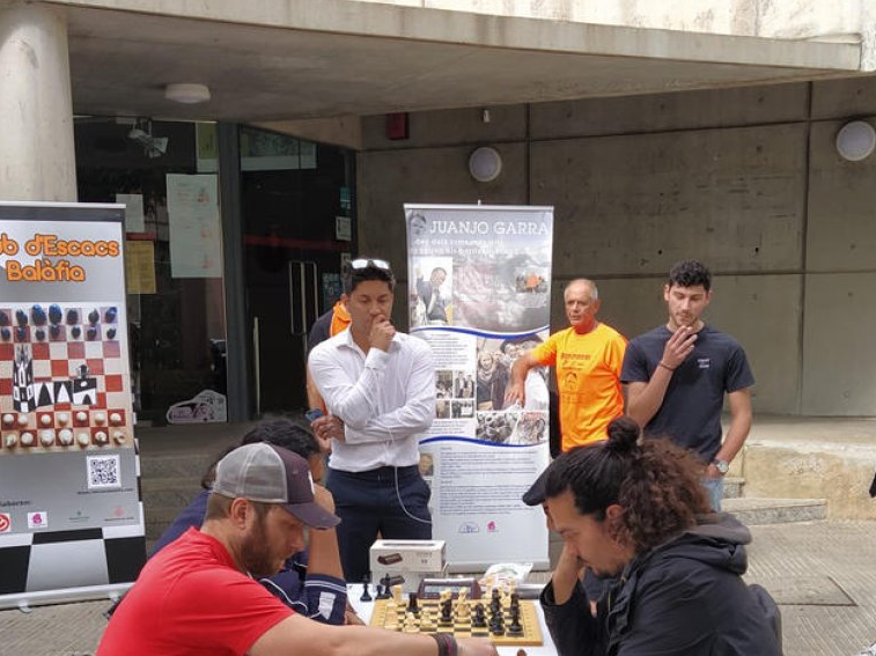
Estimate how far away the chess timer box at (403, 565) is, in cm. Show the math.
Endpoints: (369, 565), (445, 565)
Actual size ≈ 25.4 cm
Size in the image = 445 - 369 = 76 px
Focal length ≈ 850 px
Distance = focal length · actual size / size in the image = 850 · 25.4 / 76 = 284.1 cm
